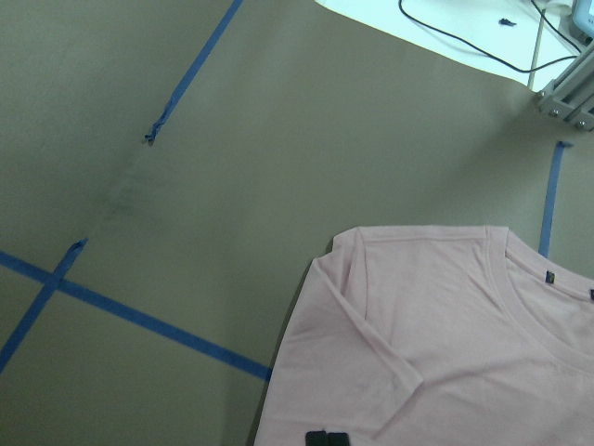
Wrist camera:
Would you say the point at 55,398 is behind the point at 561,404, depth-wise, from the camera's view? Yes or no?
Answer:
no
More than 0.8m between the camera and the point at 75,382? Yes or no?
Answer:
no
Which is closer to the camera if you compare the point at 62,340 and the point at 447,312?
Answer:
point at 62,340
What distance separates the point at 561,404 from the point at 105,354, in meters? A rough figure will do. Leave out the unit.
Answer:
0.38
